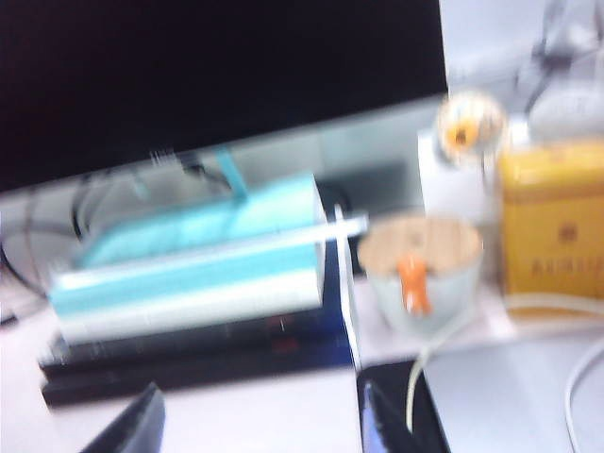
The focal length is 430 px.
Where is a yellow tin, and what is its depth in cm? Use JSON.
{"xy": [552, 222], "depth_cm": 33.2}
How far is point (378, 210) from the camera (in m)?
0.608
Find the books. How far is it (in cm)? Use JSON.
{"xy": [189, 282], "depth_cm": 39.4}
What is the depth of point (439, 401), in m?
0.303
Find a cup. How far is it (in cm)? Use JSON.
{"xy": [419, 274], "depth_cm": 32.8}
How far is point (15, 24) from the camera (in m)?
0.357
